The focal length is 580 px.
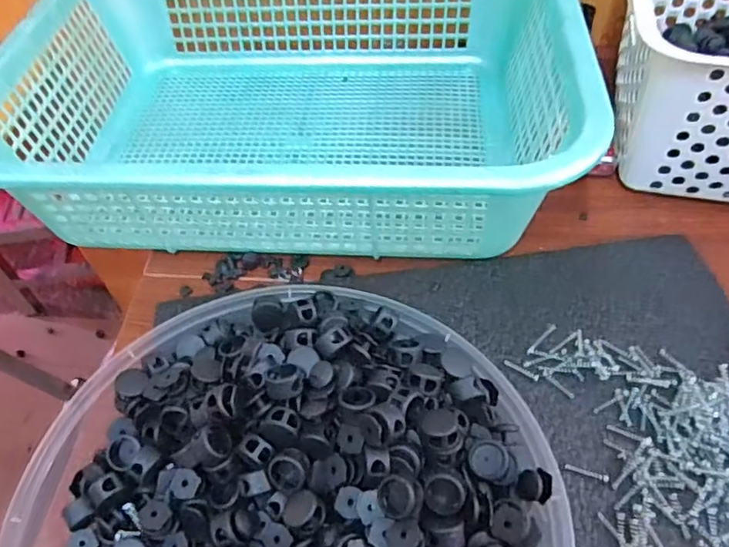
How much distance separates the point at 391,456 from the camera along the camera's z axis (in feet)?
0.808

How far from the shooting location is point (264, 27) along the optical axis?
524 millimetres

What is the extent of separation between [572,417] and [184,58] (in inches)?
17.99

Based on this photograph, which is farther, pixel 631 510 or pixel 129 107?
pixel 129 107

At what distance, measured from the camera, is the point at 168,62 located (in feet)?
1.760

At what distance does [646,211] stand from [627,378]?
14.7 centimetres

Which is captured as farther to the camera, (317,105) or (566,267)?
(317,105)

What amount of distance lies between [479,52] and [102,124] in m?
0.328

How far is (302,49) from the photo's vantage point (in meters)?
0.534

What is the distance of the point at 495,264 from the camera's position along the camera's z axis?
373 millimetres

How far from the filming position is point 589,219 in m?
0.407

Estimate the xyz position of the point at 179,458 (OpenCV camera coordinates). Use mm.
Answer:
(-86, 85, 263)

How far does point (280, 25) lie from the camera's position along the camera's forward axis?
1.712 ft

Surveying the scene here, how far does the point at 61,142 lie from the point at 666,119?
419 millimetres

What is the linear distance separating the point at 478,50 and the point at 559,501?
395mm

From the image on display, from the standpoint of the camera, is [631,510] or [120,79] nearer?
[631,510]

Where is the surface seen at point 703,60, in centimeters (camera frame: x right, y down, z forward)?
(18.6, -11.7, 33.0)

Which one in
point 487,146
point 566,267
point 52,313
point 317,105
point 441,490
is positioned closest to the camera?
point 441,490

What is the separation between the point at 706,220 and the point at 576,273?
116 millimetres

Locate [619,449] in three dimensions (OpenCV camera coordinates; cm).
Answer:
(12.6, 8.8, 29.3)

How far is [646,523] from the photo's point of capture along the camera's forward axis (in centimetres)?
26.9

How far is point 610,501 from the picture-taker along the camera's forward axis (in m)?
0.277

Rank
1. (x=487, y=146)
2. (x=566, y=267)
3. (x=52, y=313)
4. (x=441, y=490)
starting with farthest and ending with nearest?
(x=52, y=313), (x=487, y=146), (x=566, y=267), (x=441, y=490)
